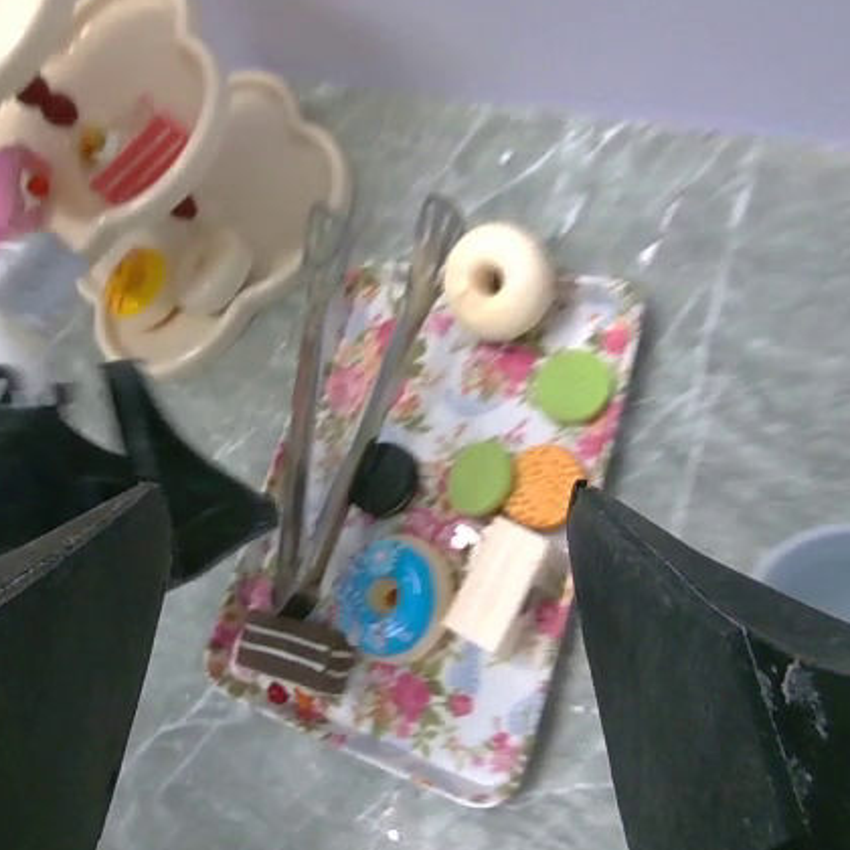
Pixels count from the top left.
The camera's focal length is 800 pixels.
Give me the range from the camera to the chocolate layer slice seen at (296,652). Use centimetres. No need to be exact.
45 centimetres

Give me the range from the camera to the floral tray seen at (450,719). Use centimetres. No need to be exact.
43 centimetres

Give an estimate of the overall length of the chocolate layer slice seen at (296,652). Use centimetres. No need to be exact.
7 centimetres

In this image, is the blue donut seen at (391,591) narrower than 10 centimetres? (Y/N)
Y

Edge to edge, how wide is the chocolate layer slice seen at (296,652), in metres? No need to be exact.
0.03 metres

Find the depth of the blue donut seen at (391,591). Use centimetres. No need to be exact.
43 centimetres

